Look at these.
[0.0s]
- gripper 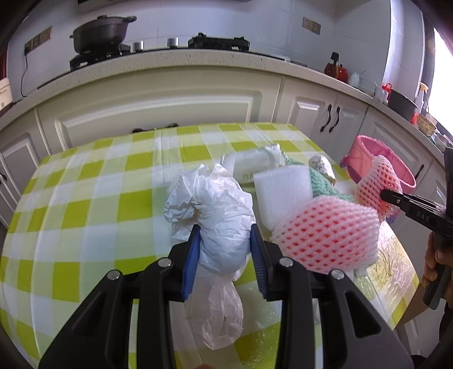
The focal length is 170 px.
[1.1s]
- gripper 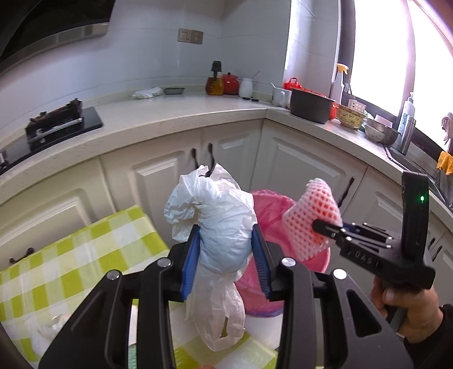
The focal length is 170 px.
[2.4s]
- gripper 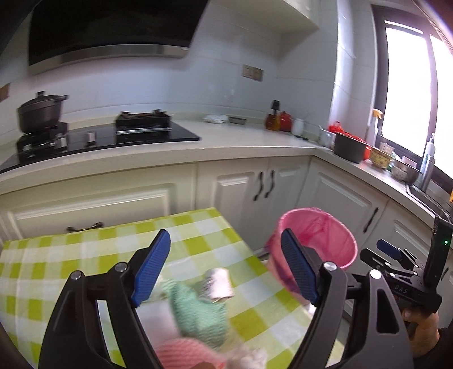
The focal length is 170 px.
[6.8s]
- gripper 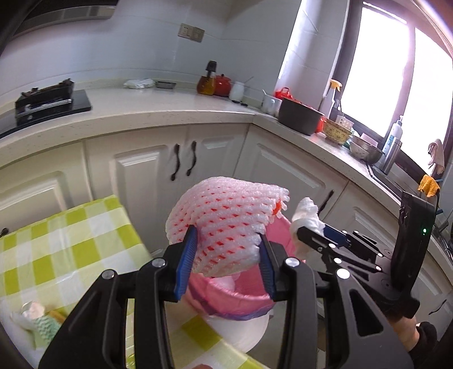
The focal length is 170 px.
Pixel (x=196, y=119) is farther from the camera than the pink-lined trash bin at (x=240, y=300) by two hundred forty-seven millimetres.
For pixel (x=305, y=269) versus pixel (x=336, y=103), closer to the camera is pixel (x=305, y=269).
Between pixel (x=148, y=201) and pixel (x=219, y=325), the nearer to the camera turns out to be pixel (x=219, y=325).
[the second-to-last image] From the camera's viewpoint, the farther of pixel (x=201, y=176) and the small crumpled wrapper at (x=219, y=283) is pixel (x=201, y=176).
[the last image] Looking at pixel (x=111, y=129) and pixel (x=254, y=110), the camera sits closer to pixel (x=111, y=129).
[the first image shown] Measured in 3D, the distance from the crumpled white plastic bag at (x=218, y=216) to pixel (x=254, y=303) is one hundred eighteen millimetres.
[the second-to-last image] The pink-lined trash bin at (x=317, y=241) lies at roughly five hundred five millimetres from the camera.
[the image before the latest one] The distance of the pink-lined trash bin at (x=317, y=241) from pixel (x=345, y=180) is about three hundred forty-three millimetres.
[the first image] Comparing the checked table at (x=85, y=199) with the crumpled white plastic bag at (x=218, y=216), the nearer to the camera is the crumpled white plastic bag.
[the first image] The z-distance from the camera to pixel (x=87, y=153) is three hundred twenty-two millimetres.
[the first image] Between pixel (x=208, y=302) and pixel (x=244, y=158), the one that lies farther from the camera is pixel (x=244, y=158).
